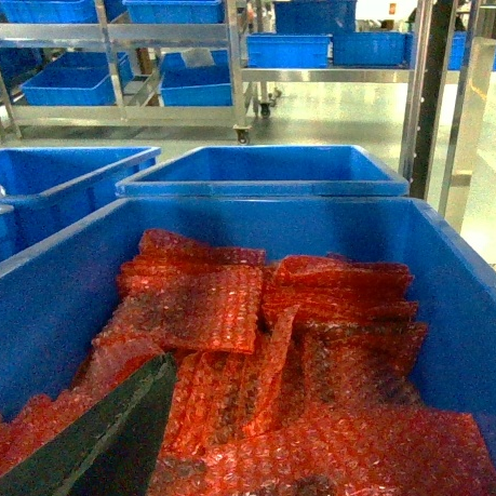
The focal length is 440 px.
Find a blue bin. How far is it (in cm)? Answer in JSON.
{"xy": [216, 170], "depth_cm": 94.6}
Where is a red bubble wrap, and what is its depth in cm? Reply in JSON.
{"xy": [206, 312], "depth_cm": 38.5}
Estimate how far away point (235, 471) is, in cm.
22.5
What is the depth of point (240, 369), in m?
0.341
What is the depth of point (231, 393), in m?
0.312
